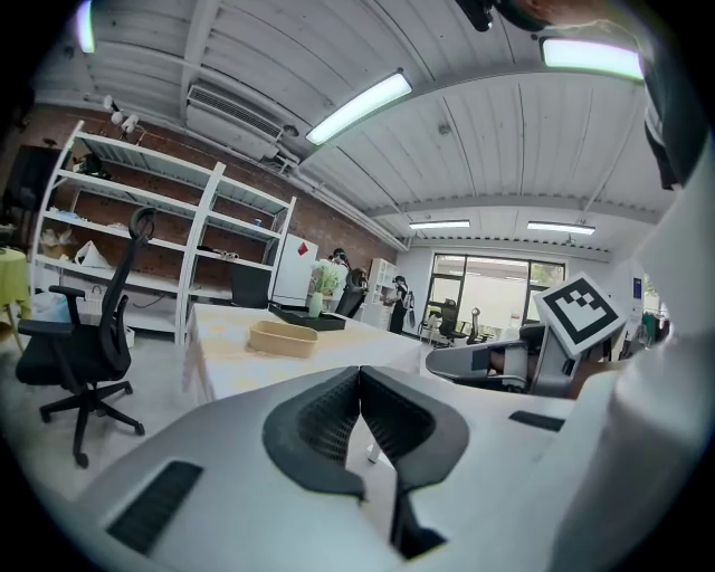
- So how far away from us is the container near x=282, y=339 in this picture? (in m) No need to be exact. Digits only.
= 0.3
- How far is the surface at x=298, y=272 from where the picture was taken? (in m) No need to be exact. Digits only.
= 2.2
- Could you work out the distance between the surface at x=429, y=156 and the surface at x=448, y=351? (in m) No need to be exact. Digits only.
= 2.6
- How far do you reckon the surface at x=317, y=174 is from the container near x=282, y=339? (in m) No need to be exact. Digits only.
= 3.2
